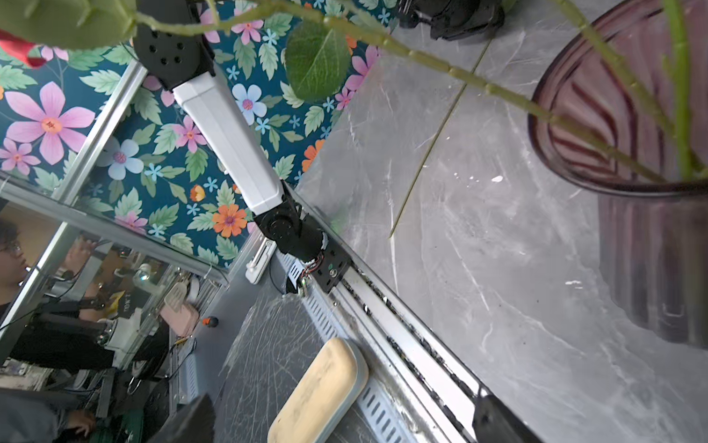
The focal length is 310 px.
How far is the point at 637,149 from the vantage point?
0.165 meters

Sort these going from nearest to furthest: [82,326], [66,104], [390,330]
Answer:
[390,330], [66,104], [82,326]

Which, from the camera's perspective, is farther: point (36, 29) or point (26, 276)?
point (26, 276)

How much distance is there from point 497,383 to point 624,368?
3.94 inches

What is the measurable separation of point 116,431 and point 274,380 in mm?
1148

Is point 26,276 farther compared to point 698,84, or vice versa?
point 26,276

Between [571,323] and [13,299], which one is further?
[13,299]

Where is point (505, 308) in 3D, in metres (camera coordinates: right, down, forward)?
(0.157, 0.085, 0.332)

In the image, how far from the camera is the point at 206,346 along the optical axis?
0.752 metres

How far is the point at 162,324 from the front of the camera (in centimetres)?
116.3

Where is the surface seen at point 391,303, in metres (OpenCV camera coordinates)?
(0.052, 0.107, 0.436)

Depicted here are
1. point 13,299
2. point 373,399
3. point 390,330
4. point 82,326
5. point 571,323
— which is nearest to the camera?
point 571,323

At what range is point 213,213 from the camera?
31.52 inches

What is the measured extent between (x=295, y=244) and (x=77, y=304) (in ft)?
3.458

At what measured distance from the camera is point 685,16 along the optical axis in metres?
0.137

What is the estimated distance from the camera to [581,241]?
311 mm

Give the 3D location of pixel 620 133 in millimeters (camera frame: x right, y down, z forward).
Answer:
(134, -41, 164)

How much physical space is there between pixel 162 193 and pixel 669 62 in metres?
0.833

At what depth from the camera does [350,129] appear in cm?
72.4

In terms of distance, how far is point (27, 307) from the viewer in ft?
2.280

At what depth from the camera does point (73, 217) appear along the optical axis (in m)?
0.644

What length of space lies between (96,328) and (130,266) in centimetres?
25.1

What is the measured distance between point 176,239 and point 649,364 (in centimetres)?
86.2
